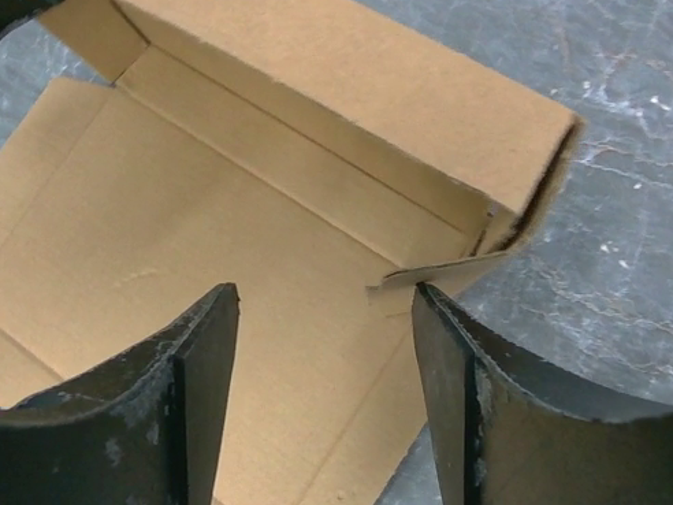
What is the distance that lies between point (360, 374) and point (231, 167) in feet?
0.38

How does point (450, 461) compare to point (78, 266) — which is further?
point (78, 266)

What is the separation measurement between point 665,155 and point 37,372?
31.2 cm

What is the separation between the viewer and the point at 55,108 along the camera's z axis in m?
0.27

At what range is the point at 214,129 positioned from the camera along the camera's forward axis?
0.26 meters

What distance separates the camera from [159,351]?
0.10 metres

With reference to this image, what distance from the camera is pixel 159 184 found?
0.26m

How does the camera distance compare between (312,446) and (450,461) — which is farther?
(312,446)

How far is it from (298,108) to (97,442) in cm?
19.9

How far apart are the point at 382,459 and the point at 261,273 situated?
0.324 ft

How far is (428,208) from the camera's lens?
0.24 metres

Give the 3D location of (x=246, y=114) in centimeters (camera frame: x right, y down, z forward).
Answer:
(-4.4, -6.9, 26.3)

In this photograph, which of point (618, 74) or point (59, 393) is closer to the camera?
point (59, 393)

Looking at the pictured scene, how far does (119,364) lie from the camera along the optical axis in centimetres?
9.3

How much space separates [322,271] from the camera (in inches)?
9.79

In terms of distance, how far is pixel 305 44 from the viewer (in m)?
0.12

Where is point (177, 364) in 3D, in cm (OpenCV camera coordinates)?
(-2.8, 2.0, 9.4)

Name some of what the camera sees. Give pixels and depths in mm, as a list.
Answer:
- upright wall (307, 54): 124 mm
- box floor (293, 327): 247 mm
